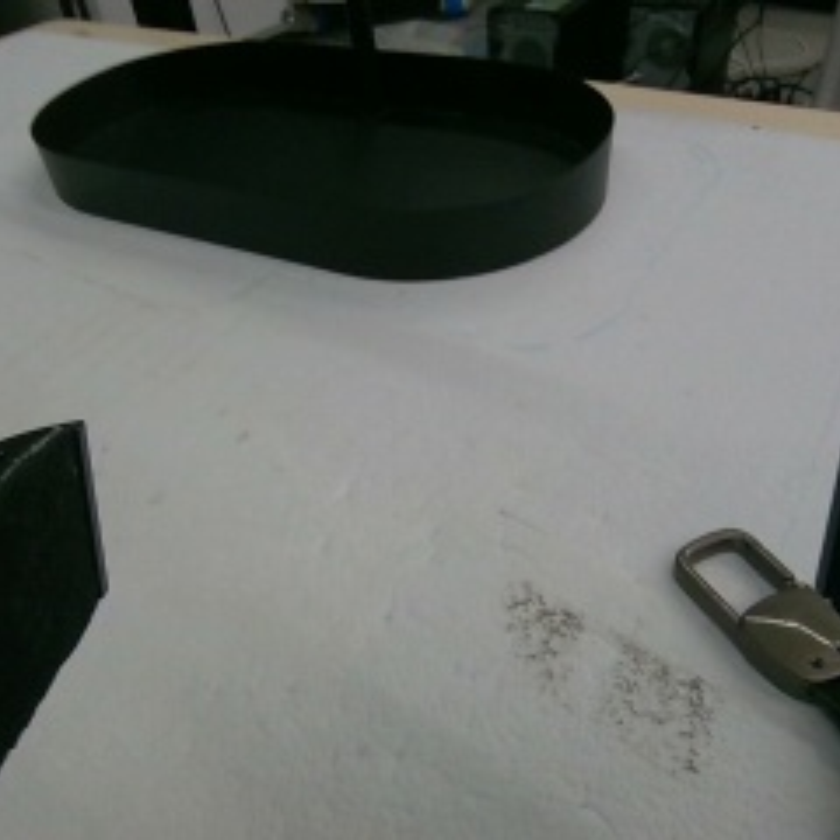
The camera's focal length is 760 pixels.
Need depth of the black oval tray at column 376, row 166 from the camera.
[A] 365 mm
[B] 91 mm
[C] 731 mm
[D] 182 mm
[A]
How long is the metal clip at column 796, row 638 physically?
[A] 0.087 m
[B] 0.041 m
[B]
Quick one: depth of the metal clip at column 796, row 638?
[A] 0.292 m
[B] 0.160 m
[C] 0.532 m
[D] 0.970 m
[B]
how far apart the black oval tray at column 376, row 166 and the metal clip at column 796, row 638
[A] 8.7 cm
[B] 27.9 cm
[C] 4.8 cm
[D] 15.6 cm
[B]
